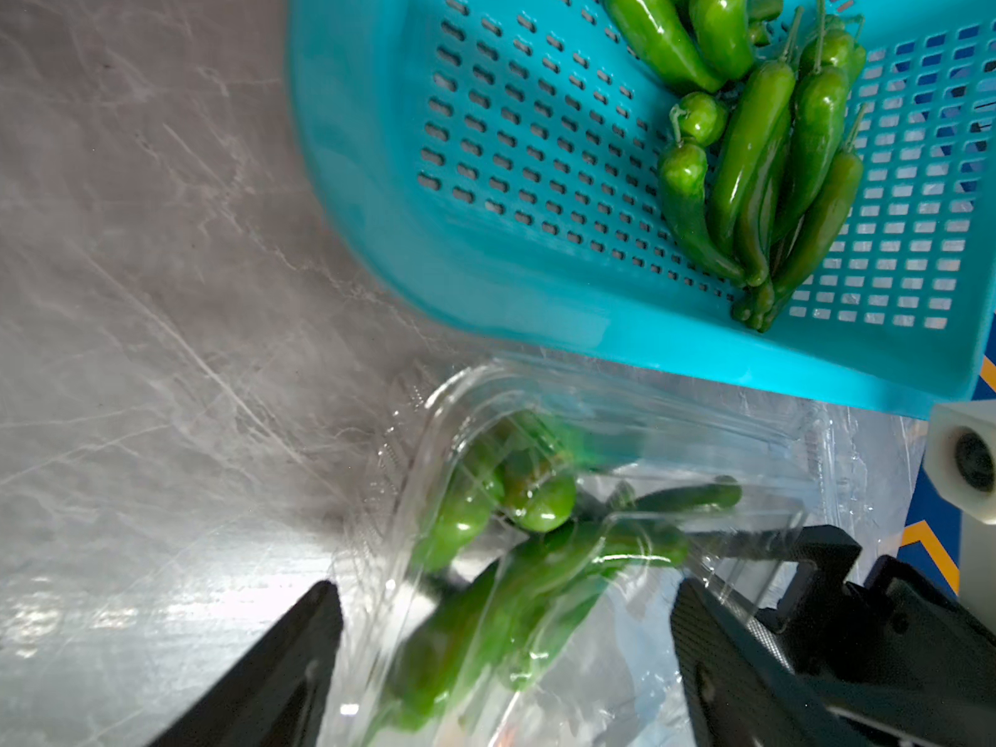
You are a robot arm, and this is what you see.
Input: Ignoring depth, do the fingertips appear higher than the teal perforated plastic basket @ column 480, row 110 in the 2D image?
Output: no
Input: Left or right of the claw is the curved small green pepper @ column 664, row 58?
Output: right
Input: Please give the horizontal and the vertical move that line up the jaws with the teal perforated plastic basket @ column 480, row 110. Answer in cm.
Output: left: 1.3 centimeters, up: 9.7 centimeters
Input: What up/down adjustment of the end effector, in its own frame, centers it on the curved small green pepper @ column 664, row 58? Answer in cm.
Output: up: 11.8 centimeters
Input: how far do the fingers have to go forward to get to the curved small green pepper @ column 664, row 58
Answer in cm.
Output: roughly 17.0 centimeters
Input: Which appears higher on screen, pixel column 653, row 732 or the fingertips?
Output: the fingertips
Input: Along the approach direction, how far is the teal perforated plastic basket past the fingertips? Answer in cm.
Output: roughly 13.3 centimeters
